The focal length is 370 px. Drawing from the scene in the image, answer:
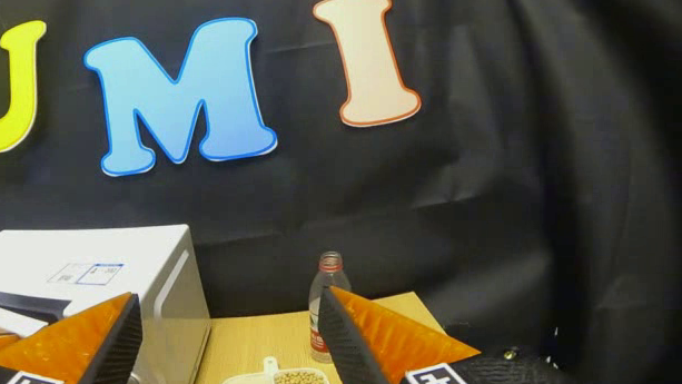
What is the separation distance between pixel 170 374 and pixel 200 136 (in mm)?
464

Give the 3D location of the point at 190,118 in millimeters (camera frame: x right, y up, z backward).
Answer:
(-271, 151, -590)

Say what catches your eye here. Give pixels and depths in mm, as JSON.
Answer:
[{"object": "microwave oven", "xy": [130, 274], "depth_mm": 352}]

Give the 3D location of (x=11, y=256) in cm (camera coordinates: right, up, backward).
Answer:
(-47.1, -13.7, -35.1)

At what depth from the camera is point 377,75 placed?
2.131ft

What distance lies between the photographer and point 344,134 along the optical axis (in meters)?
0.655

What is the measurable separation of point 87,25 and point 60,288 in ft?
1.848

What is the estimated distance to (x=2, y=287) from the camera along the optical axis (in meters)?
0.262

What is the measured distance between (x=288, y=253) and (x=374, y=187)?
216 mm

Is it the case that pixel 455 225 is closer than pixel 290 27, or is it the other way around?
pixel 290 27

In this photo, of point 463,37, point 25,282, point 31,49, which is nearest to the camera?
point 25,282

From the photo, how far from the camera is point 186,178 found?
0.603m

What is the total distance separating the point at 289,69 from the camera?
2.006 ft

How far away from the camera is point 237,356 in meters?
0.506

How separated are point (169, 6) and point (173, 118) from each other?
255mm

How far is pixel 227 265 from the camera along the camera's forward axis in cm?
65.3

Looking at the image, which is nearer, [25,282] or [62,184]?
[25,282]

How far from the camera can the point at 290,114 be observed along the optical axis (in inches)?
24.71
